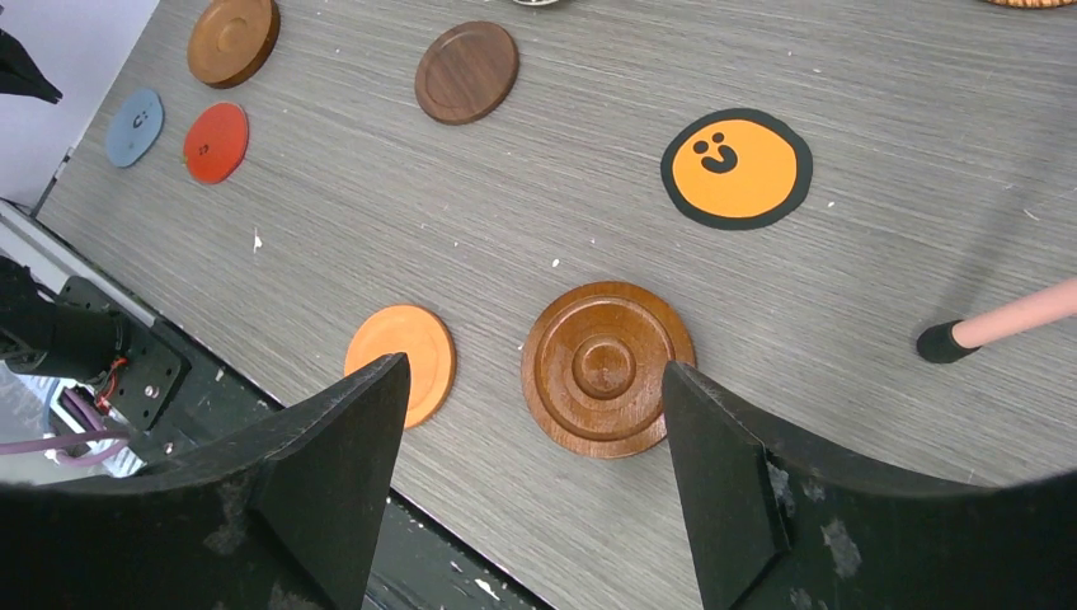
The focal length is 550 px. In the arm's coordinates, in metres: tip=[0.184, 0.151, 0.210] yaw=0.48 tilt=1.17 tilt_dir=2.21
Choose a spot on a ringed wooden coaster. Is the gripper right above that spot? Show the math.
Ringed wooden coaster: pixel (607, 336)
Where the gripper would land: (652, 415)
Offset right in the image ~ -0.024 m
Offset up in the image ~ 0.049 m
Image right, in the arm's axes = (cos(yaw), sin(yaw)) = (cos(0.48), sin(0.48)) = (0.887, 0.462)
Image up, in the arm's axes = (-sin(yaw), cos(yaw)) = (-0.462, 0.887)
Move = offset right * image right + offset up * image up = -0.024 * (0.887, 0.462) + 0.049 * (-0.462, 0.887) = (-0.044, 0.032) m
New position = tip + move = (0.184, 0.151) + (-0.044, 0.032) = (0.140, 0.183) m
Distance to move = sqrt((-0.044)**2 + 0.032**2) = 0.054 m
Lined up (within 0.02 m)? 0.054 >= 0.02, so no
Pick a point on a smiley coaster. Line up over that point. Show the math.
Smiley coaster: pixel (738, 158)
Where the gripper would land: (652, 415)
Offset right in the image ~ 0.063 m
Offset up in the image ~ 0.159 m
Image right, in the arm's axes = (cos(yaw), sin(yaw)) = (cos(0.48), sin(0.48)) = (0.887, 0.462)
Image up, in the arm's axes = (-sin(yaw), cos(yaw)) = (-0.462, 0.887)
Move = offset right * image right + offset up * image up = 0.063 * (0.887, 0.462) + 0.159 * (-0.462, 0.887) = (-0.018, 0.170) m
New position = tip + move = (0.184, 0.151) + (-0.018, 0.170) = (0.166, 0.321) m
Distance to move = sqrt((-0.018)**2 + 0.170**2) = 0.171 m
Lined up to begin with (within 0.02 m)? 0.171 >= 0.02, so no
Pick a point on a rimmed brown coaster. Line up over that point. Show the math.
Rimmed brown coaster: pixel (469, 64)
Where the gripper would land: (652, 415)
Offset right in the image ~ -0.129 m
Offset up in the image ~ 0.274 m
Image right, in the arm's axes = (cos(yaw), sin(yaw)) = (cos(0.48), sin(0.48)) = (0.887, 0.462)
Image up, in the arm's axes = (-sin(yaw), cos(yaw)) = (-0.462, 0.887)
Move = offset right * image right + offset up * image up = -0.129 * (0.887, 0.462) + 0.274 * (-0.462, 0.887) = (-0.241, 0.183) m
New position = tip + move = (0.184, 0.151) + (-0.241, 0.183) = (-0.057, 0.334) m
Distance to move = sqrt((-0.241)**2 + 0.183**2) = 0.303 m
Lined up to begin with (within 0.02 m)? 0.303 >= 0.02, so no
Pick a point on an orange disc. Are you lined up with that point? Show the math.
Orange disc: pixel (405, 329)
Where the gripper would land: (652, 415)
Offset right in the image ~ -0.173 m
Offset up in the image ~ 0.063 m
Image right, in the arm's axes = (cos(yaw), sin(yaw)) = (cos(0.48), sin(0.48)) = (0.887, 0.462)
Image up, in the arm's axes = (-sin(yaw), cos(yaw)) = (-0.462, 0.887)
Move = offset right * image right + offset up * image up = -0.173 * (0.887, 0.462) + 0.063 * (-0.462, 0.887) = (-0.183, -0.024) m
New position = tip + move = (0.184, 0.151) + (-0.183, -0.024) = (0.001, 0.127) m
Distance to move = sqrt((-0.183)**2 + (-0.024)**2) = 0.185 m
Lined up (within 0.02 m)? 0.185 >= 0.02, so no
